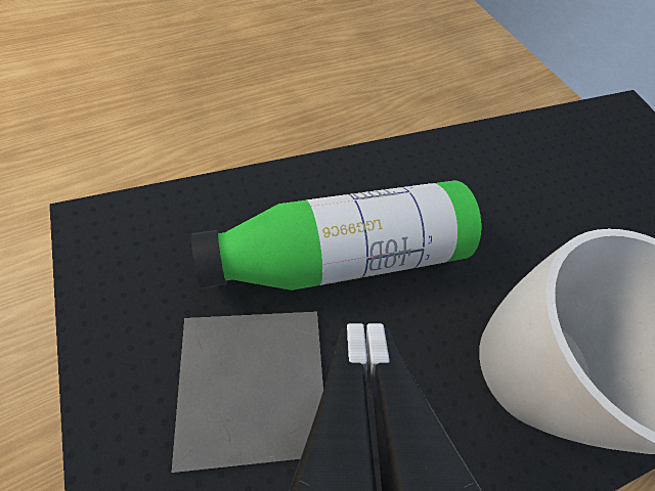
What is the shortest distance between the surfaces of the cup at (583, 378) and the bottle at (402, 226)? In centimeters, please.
2.9 centimeters.
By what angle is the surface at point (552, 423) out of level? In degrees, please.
82°.
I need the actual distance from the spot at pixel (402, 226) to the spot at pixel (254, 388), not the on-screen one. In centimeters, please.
11.5 centimeters.
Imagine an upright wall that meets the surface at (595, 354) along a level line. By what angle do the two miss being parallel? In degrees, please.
15°.
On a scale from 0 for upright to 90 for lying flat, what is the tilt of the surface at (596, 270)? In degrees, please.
5°.
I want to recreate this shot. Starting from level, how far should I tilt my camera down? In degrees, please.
61°.
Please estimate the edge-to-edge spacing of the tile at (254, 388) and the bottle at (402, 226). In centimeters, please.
1.4 centimeters.
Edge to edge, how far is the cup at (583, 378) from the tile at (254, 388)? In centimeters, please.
8.9 centimeters.
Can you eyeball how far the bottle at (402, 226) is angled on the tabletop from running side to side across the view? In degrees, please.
14°.
